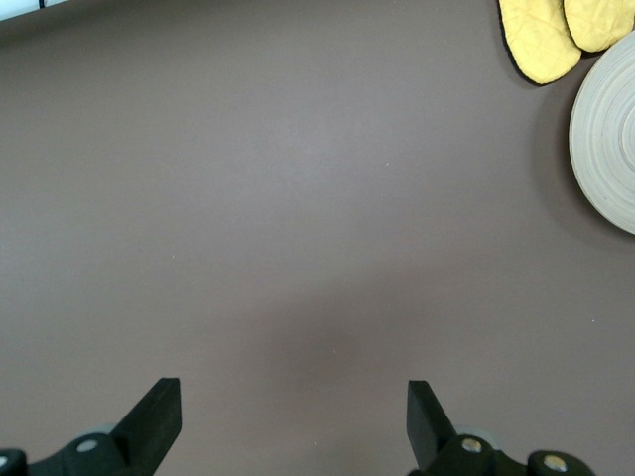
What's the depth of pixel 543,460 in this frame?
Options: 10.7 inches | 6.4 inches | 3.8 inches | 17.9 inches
3.8 inches
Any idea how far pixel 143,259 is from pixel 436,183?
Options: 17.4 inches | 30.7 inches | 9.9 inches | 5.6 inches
17.4 inches
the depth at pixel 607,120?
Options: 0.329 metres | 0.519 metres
0.519 metres
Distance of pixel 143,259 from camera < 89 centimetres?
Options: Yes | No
Yes
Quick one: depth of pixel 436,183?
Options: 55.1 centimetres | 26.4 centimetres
55.1 centimetres
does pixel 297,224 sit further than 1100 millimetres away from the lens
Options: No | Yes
No
